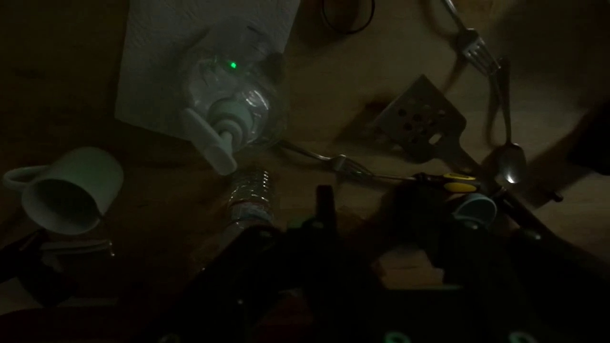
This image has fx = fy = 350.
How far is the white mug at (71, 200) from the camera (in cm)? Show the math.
Real size ~ 9.1 cm
Edges: (58, 159), (82, 233)
Size in the image = sqrt((82 - 58)**2 + (233 - 159)**2) = 78 px
Depth = focal length * real size / size in the image = 350 * 9.1 / 78 = 40.8 cm
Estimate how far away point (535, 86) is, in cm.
48.2
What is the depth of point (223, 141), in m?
0.20
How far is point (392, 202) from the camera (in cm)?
56.3
